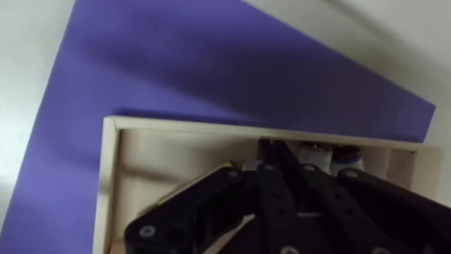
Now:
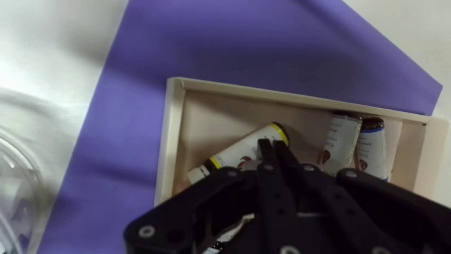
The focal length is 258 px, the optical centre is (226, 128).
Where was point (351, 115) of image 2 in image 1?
[321, 146]
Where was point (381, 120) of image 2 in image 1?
[358, 150]
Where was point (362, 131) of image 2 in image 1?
[336, 162]
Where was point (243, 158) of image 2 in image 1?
hidden
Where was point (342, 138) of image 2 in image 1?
hidden
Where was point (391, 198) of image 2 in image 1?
on the gripper
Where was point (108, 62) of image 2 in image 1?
[38, 122]
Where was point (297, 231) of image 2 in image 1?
on the gripper
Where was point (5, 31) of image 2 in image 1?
out of view
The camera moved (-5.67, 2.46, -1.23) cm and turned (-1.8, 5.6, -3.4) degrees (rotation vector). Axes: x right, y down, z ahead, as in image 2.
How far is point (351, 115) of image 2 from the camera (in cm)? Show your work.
Same point in image 1: (321, 146)
Lens distortion: small
Corrected for the turn = (321, 146) rotated by (1.8, -5.6, 3.4) degrees = (292, 142)
Parallax in x = 292 - 351 = -59 px
Pixels from centre = 292 - 226 = 66 px
Depth = (focal length × move right - pixels from centre × move ahead) / parallax = (258 × (-5.67) - 66 × (-1.23)) / (-59) = (-1462.86 - (-81.18)) / (-59) = -1381.68 / (-59) = 23.4 cm
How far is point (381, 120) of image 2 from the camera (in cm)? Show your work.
Same point in image 1: (358, 150)
Lens distortion: small
Corrected for the turn = (358, 150) rotated by (1.8, -5.6, 3.4) degrees = (326, 148)
Parallax in x = 326 - 381 = -55 px
Pixels from centre = 326 - 226 = 100 px
Depth = (focal length × move right - pixels from centre × move ahead) / parallax = (258 × (-5.67) - 100 × (-1.23)) / (-55) = (-1462.86 - (-123)) / (-55) = -1339.86 / (-55) = 24.4 cm
